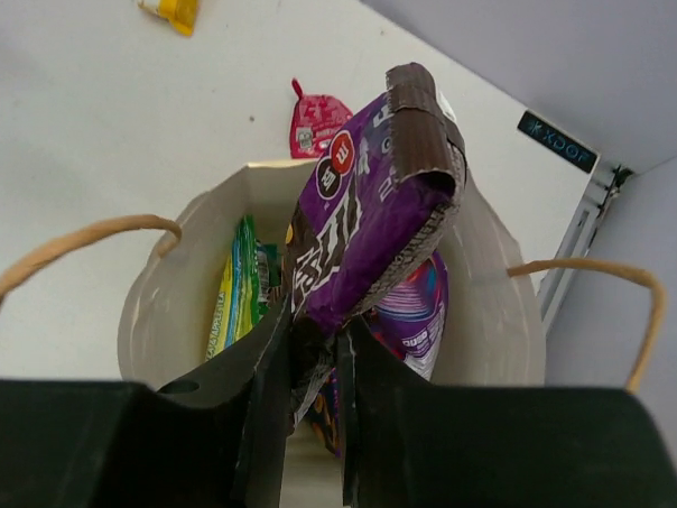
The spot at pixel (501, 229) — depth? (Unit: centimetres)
approximately 22.3 centimetres
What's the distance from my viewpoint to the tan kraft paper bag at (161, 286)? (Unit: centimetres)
approximately 20.5 centimetres
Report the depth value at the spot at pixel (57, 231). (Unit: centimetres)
approximately 44.8 centimetres
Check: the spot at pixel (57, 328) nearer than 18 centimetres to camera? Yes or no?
no
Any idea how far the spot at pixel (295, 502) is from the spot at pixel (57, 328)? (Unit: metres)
approximately 0.325 metres
